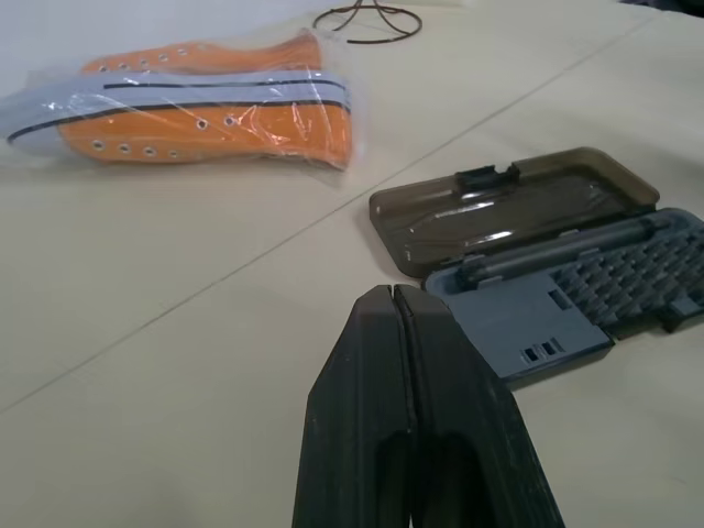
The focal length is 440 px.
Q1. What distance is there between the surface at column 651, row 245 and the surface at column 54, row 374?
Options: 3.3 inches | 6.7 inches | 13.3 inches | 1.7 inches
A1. 13.3 inches

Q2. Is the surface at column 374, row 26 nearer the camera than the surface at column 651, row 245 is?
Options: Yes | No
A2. No

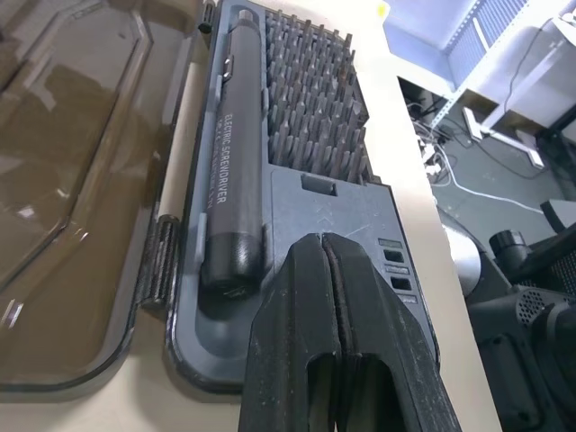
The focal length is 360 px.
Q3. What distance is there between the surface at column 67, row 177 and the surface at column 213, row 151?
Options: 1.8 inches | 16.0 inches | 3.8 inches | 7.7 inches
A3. 1.8 inches

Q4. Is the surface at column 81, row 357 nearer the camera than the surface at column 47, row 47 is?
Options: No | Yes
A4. Yes

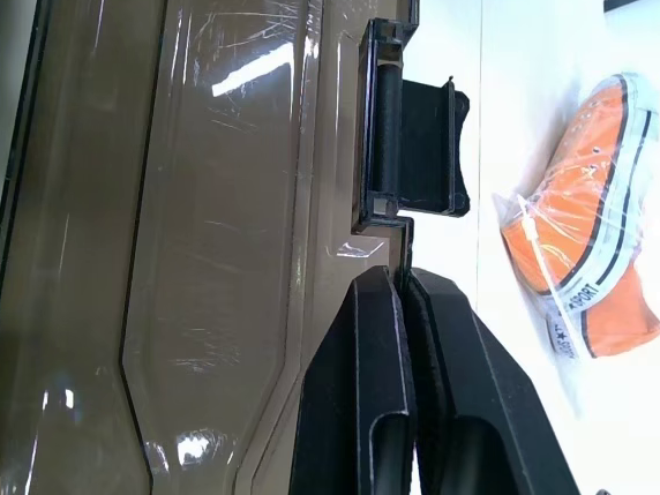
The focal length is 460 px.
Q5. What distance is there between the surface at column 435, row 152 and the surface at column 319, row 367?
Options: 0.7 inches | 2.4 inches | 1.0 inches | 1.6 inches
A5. 2.4 inches

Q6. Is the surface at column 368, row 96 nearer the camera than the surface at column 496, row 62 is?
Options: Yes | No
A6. Yes

